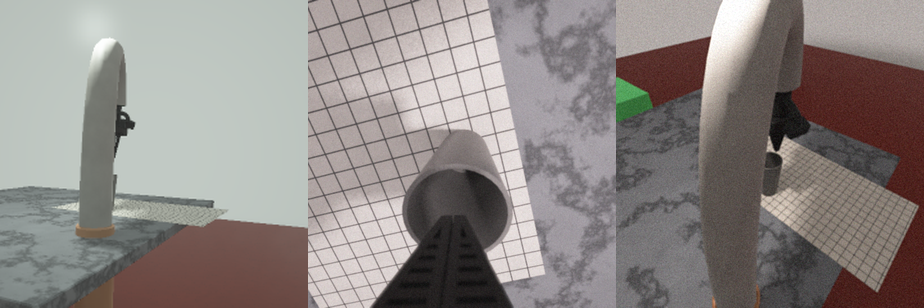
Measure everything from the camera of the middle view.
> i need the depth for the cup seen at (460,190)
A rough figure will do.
25 centimetres
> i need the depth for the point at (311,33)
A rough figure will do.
24 centimetres
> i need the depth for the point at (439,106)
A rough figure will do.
26 centimetres
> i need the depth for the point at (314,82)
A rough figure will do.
26 centimetres
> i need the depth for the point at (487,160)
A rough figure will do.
18 centimetres
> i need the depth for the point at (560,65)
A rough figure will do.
24 centimetres
